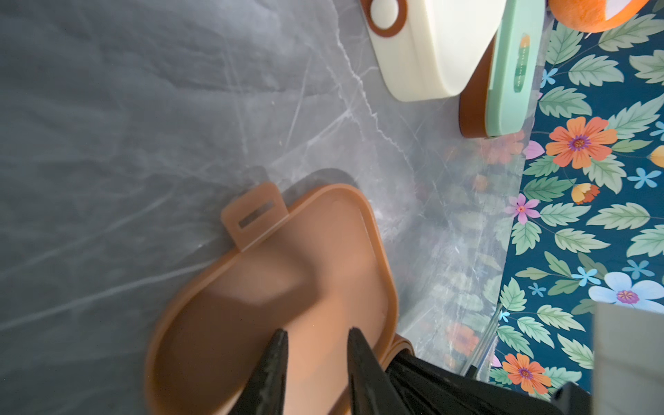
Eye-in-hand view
What is the distance between the camera and the surface at [582, 264]?
roughly 45.6 cm
is the camera less than 110 cm away from the surface at [578, 331]
True or false?
true
What's the range from the camera to the surface at [577, 55]?
roughly 42.0 cm
What's the depth of the surface at [247, 331] in this frame?
roughly 8.5 cm
How far away from the viewer does the surface at [567, 325] sit?
roughly 48.5 cm
Let me check the distance from the surface at [567, 325] to the surface at [582, 264].
roughly 12.9 cm
Who's closer to the camera, the surface at [266, 237] or the surface at [397, 112]?
the surface at [266, 237]
